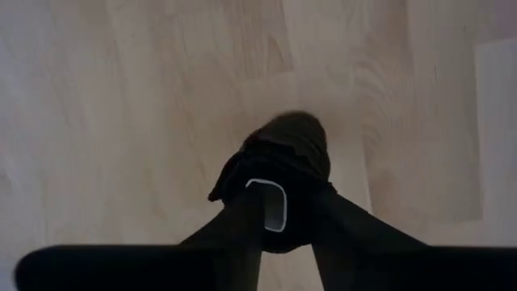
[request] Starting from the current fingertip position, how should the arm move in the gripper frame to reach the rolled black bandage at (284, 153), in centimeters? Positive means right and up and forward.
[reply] [0.0, 1.5, 0.6]
